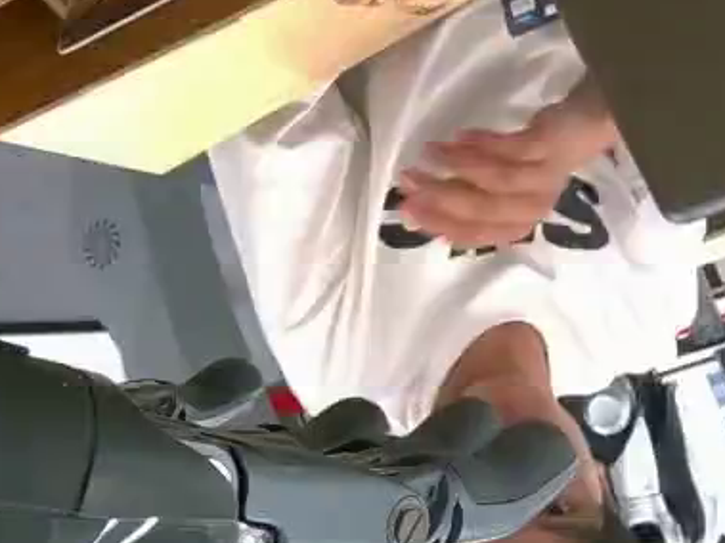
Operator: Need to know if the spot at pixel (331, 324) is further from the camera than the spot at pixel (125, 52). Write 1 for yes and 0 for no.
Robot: 1
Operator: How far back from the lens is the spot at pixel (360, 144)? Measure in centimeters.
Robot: Close to 65 centimetres.
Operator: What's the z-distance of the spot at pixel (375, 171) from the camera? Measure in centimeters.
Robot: 65 centimetres.
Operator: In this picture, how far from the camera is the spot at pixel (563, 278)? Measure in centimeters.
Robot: It's 72 centimetres away.
